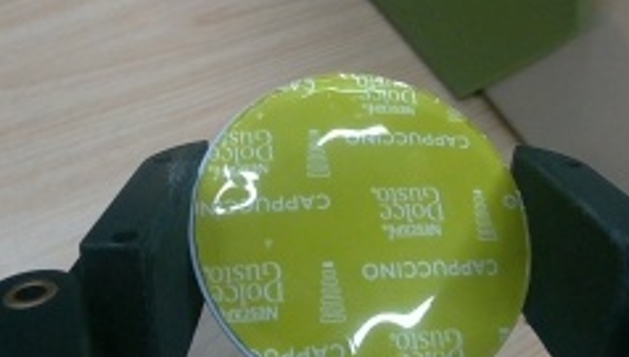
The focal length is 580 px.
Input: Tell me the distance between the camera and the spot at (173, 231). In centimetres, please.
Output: 8.0cm
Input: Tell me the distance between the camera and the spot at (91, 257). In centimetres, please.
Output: 6.9cm
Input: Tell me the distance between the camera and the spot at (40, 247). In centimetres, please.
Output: 19.3cm
